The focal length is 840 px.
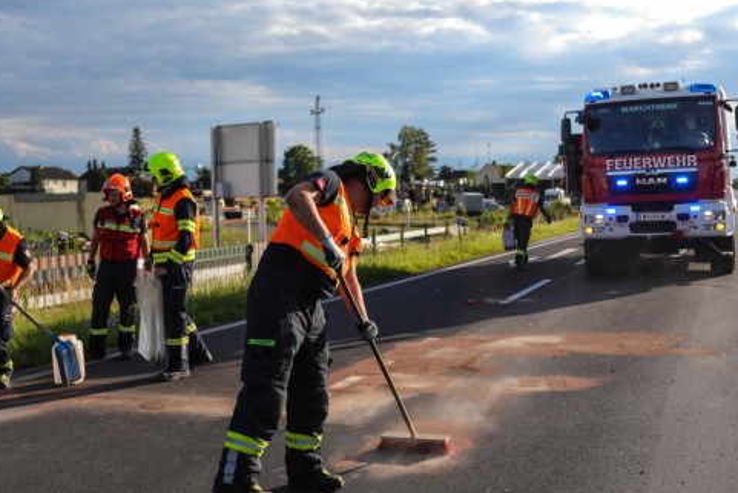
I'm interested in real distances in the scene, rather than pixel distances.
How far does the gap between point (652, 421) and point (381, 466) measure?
2057mm

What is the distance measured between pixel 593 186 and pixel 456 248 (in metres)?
7.15

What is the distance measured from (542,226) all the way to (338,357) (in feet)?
89.0

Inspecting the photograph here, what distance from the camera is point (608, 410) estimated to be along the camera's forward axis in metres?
6.11

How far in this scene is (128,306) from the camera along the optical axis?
8253 millimetres

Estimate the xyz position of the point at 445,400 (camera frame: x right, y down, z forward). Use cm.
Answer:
(59, 119, 649)

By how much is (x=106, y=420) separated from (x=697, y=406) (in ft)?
14.2

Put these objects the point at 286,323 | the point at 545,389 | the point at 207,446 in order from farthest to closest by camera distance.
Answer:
the point at 545,389, the point at 207,446, the point at 286,323

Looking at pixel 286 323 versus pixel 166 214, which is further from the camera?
pixel 166 214

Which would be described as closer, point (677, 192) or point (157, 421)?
point (157, 421)

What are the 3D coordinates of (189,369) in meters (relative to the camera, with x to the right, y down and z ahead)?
(-1.67, 1.14, 7.75)

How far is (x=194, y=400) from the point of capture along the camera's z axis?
664cm

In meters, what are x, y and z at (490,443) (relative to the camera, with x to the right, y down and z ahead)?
(0.77, 1.26, 5.38)

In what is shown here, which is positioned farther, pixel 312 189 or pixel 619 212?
pixel 619 212

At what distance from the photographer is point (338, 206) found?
4597 mm

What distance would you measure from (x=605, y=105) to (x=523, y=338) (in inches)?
272

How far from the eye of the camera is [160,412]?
6.27 m

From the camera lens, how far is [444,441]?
16.8 ft

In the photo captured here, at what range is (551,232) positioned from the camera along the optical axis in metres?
31.2

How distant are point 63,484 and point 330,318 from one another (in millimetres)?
6205

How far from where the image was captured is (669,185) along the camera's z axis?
46.2ft

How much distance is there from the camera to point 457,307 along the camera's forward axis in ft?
38.4

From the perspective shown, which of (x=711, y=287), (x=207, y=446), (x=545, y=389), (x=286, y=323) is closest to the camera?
(x=286, y=323)
